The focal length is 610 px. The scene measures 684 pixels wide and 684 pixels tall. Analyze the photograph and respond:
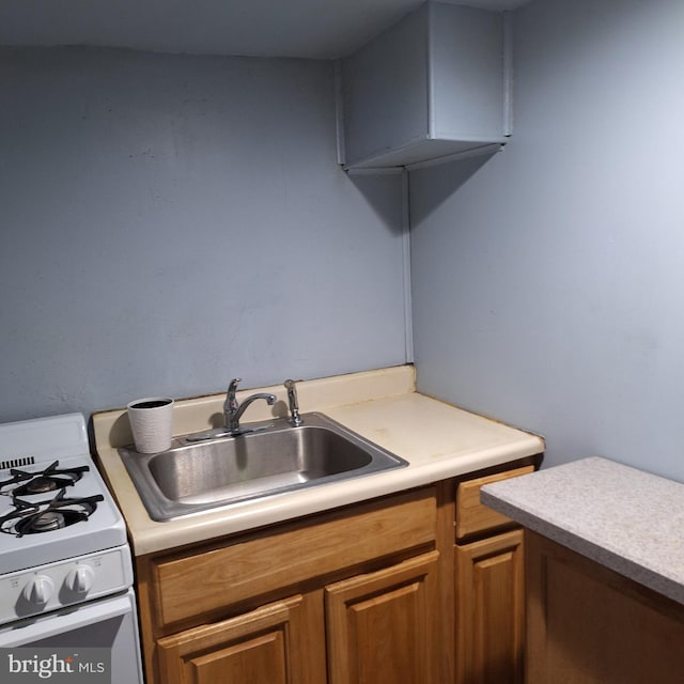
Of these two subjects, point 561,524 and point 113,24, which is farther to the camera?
point 113,24

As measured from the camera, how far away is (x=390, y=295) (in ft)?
6.86

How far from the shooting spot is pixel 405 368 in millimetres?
2123

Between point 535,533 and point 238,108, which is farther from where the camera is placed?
point 238,108

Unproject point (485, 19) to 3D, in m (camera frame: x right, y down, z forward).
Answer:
(0.37, -0.82, 1.56)

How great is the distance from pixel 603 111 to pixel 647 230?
290 mm

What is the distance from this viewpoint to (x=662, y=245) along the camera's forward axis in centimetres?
127

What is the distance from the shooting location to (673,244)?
4.10 ft

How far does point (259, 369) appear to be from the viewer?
191 cm

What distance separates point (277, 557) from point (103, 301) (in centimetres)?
86

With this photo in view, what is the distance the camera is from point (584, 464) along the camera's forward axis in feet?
4.70

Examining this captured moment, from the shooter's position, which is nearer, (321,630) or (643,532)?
(643,532)

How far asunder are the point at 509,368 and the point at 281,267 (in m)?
0.75

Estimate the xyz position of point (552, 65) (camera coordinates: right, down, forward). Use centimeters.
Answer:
(51, -67, 148)

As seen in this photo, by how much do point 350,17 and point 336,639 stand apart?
1.52 metres

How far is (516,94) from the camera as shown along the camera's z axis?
1589mm

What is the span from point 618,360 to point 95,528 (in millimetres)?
1170

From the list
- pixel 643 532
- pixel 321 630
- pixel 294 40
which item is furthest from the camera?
pixel 294 40

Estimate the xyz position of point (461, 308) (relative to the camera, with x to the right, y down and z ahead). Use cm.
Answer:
(37, -10, 188)

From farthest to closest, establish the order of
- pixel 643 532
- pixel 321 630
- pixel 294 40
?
pixel 294 40, pixel 321 630, pixel 643 532

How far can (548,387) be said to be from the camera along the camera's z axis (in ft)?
5.22

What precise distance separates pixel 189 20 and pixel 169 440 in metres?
1.08

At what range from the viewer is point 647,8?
124 centimetres
